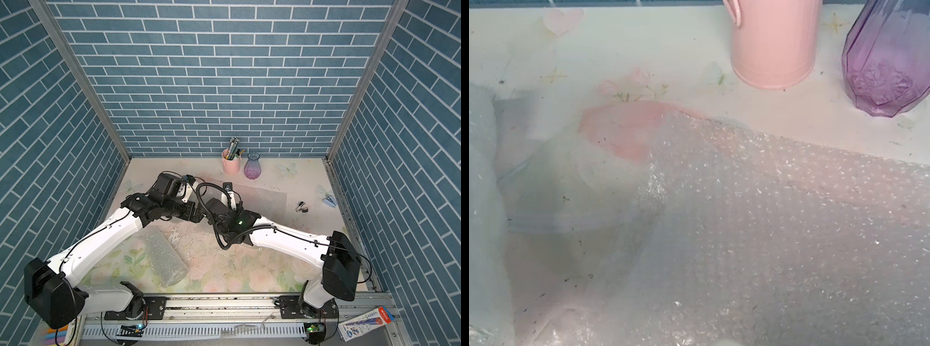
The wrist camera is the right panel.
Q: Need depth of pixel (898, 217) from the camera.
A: Around 32.4 centimetres
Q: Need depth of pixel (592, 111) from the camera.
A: Around 44.0 centimetres
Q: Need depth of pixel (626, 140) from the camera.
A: Around 41.1 centimetres
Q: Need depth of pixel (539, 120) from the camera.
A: Around 44.3 centimetres
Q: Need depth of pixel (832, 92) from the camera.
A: Around 41.6 centimetres
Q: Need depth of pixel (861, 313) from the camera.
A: Around 28.0 centimetres
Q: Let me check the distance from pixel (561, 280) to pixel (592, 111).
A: Around 18.5 centimetres
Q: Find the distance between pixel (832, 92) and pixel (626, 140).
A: Around 22.3 centimetres
